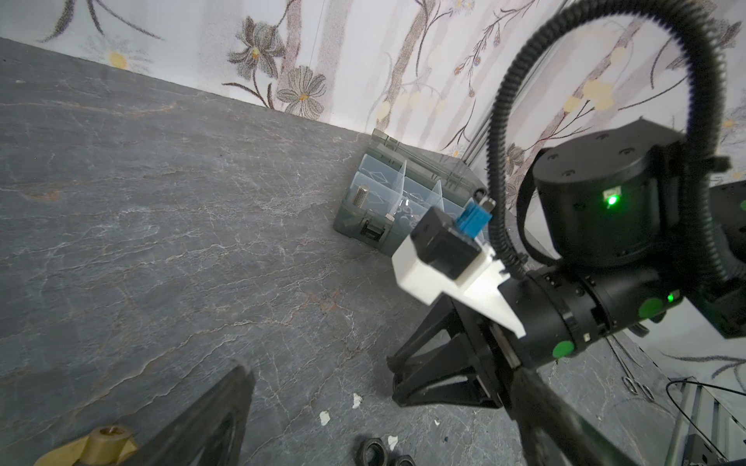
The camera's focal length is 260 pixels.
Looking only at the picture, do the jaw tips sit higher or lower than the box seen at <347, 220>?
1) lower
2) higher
1

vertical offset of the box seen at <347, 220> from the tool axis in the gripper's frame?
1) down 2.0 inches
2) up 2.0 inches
1

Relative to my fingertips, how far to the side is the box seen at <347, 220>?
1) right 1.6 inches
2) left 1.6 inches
2

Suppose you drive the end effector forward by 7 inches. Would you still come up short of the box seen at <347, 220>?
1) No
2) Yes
2

